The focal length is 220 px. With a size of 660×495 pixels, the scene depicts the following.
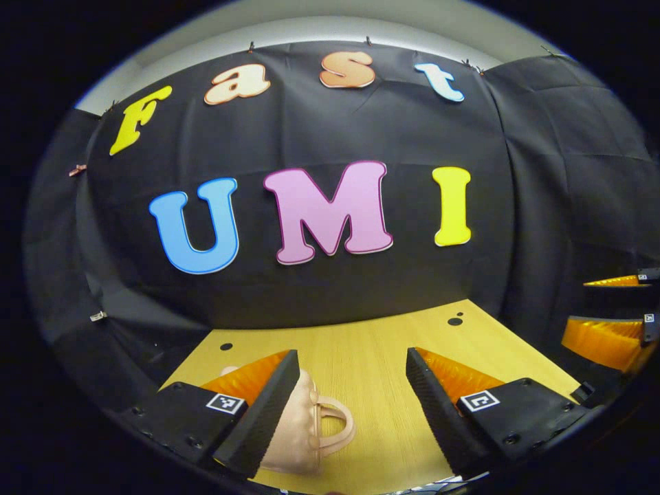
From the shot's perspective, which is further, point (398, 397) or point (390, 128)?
point (390, 128)

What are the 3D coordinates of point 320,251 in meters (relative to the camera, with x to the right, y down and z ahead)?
(-0.029, 0.013, 0.687)

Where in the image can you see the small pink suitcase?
(306, 427)

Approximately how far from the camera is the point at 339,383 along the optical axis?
1.599ft

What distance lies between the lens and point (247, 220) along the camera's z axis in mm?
645

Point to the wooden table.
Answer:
(366, 344)

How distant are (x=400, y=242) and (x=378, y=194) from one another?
0.190 meters

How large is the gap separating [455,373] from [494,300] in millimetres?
983

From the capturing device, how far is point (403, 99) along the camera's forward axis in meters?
0.596

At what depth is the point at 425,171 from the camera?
0.647m

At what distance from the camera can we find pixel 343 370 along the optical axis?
541mm

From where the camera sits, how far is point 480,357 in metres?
0.441

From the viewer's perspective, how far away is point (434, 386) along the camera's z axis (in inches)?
3.06

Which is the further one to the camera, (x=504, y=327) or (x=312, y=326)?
(x=312, y=326)

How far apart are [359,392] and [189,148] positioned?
3.202 ft

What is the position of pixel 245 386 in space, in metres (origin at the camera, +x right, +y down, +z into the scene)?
(-0.046, 0.078, 0.085)

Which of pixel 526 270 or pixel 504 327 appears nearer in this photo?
pixel 504 327

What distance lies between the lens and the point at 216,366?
58.0 centimetres

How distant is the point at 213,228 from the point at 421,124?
0.795 metres
